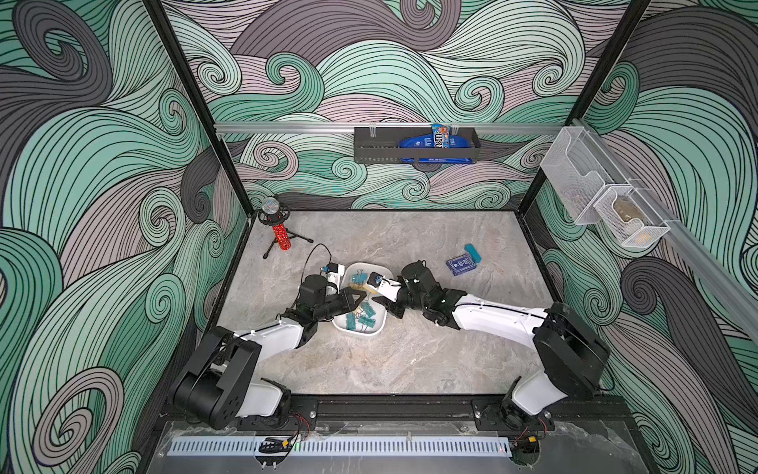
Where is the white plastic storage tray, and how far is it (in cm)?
(370, 317), 92.0 cm
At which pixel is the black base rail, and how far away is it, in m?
(296, 412), 0.749 m
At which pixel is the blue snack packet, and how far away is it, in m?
(441, 132), 0.921 m
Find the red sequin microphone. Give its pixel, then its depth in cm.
(273, 213), 87.7 cm
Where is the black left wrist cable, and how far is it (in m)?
(303, 274), 0.693 m
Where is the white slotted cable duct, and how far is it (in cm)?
(231, 446), 71.0 cm
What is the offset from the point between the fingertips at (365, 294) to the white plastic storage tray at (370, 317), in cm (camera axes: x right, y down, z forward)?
1.3, 8.4, 5.2
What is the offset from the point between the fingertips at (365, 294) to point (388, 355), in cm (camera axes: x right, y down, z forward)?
6.7, 17.6, -1.6
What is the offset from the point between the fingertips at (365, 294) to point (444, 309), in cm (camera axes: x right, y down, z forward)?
17.7, -2.0, -24.2
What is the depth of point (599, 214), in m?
0.734
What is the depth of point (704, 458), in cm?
59.1
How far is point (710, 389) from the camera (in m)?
0.579
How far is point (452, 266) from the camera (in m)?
1.039
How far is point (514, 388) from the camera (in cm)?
66.3
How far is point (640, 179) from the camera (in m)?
0.721
